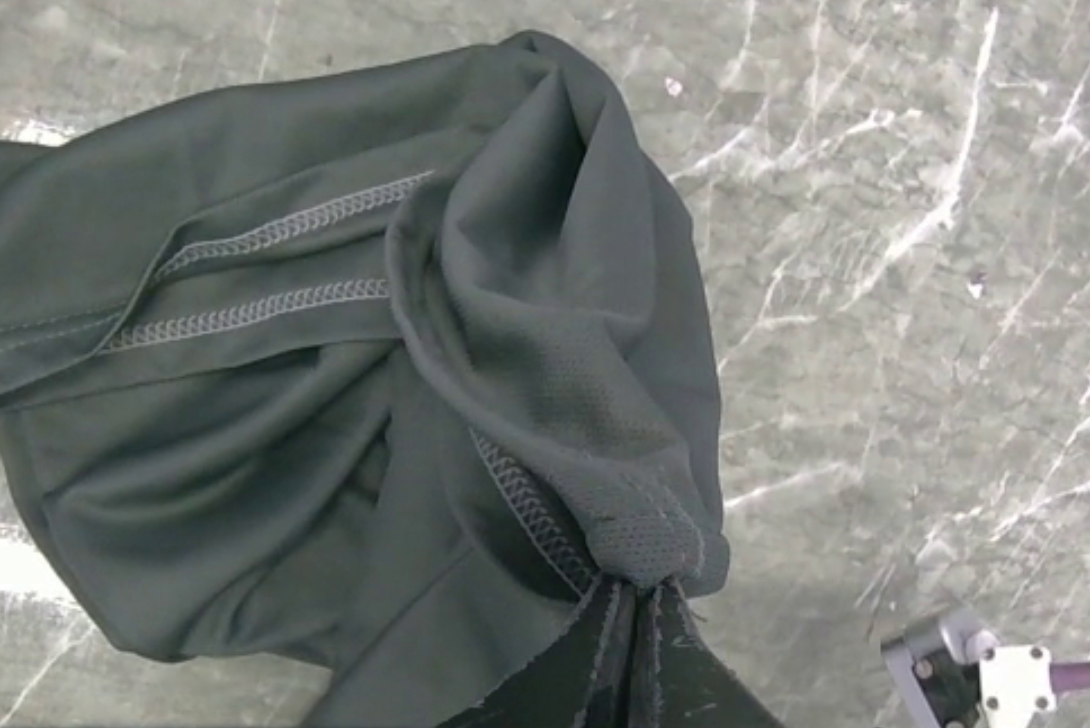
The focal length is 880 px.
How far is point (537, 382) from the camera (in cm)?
18.9
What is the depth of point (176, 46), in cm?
27.7
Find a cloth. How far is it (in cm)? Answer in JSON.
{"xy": [338, 368], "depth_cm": 29.0}
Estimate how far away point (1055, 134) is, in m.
0.43
